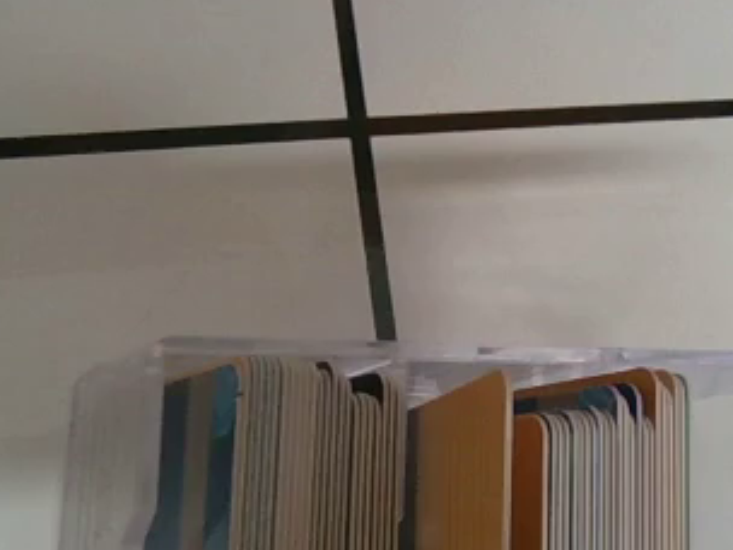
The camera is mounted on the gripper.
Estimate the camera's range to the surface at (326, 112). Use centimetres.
19.2 centimetres

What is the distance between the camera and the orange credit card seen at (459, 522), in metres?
0.105 metres

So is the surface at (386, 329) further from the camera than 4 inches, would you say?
yes

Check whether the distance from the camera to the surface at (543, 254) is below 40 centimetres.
yes

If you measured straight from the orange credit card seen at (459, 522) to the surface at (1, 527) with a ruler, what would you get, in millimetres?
97 millimetres

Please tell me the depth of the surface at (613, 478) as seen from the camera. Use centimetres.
10.8 centimetres

